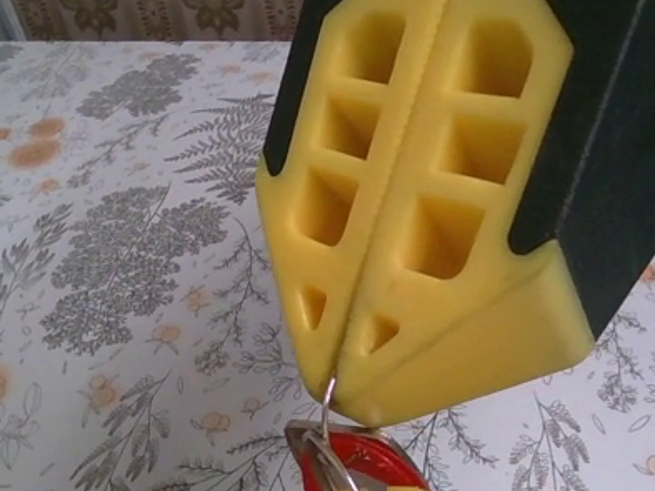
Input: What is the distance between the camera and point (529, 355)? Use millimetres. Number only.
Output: 91
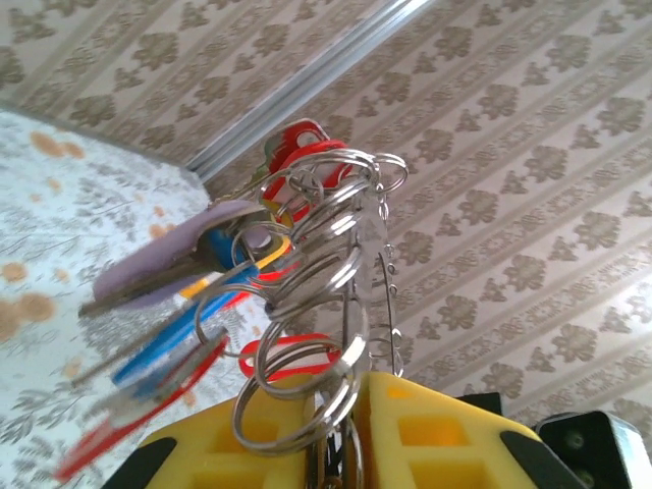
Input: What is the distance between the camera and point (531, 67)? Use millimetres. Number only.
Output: 703
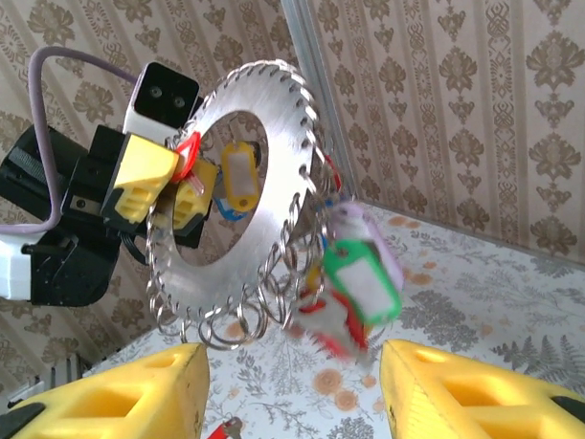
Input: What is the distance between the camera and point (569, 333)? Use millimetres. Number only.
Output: 468
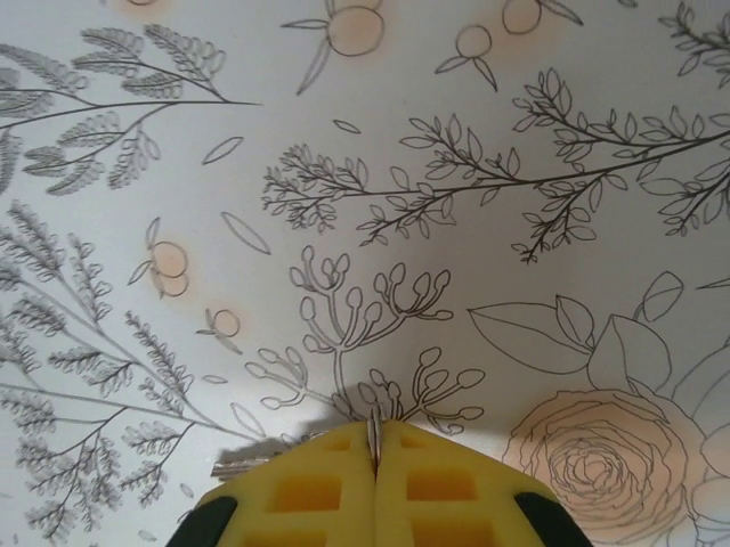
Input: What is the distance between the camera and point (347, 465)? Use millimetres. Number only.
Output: 71
